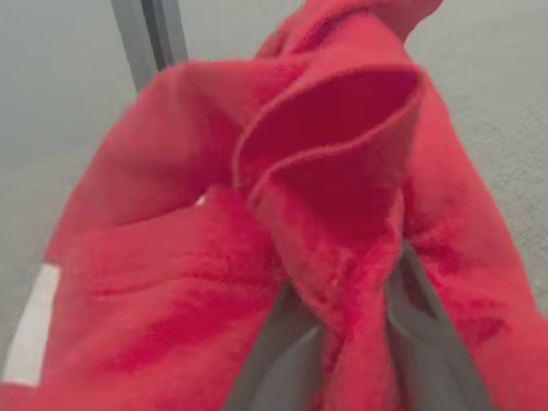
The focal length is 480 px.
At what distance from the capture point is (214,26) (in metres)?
0.587

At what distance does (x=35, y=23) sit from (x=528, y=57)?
0.434 m

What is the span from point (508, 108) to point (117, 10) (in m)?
0.409

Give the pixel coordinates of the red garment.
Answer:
(151, 330)

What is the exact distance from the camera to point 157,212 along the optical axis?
0.441 feet

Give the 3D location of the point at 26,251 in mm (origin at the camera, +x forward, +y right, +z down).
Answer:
(210, -98, 18)

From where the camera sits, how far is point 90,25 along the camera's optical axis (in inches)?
20.03

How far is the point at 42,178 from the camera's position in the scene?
259mm

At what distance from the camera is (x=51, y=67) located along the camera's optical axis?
0.509 m

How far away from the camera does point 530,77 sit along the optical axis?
29.9 cm

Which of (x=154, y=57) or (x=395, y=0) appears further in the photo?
(x=154, y=57)

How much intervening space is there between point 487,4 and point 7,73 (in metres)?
0.741

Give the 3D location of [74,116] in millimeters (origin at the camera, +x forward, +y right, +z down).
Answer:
(547, -206, -94)

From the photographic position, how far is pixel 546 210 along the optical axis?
19.2 centimetres

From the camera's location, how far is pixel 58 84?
0.521 metres

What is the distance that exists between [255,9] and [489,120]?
417 millimetres
